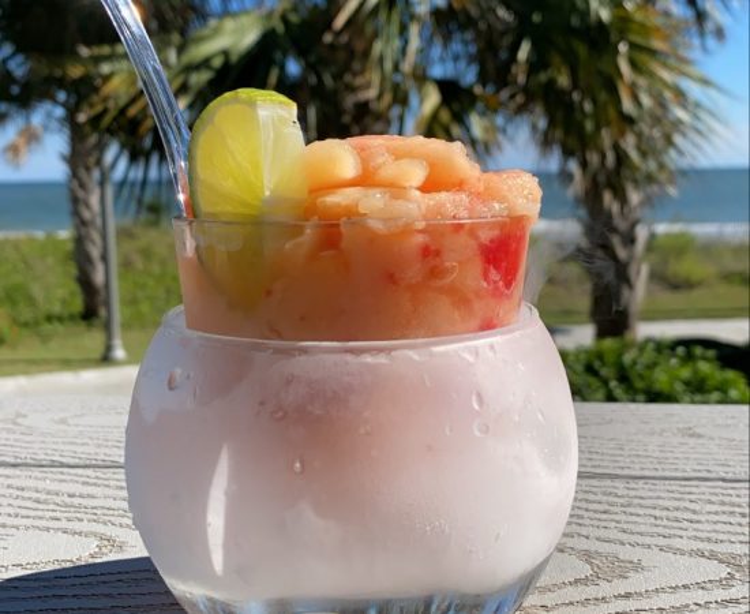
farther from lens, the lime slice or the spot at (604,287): the spot at (604,287)
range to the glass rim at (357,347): 31.4 cm
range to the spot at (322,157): 32.0 cm
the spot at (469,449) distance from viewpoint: 31.5 cm
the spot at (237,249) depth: 32.0 cm
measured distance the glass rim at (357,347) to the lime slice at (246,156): 5.0 cm
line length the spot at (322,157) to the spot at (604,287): 11.0 cm
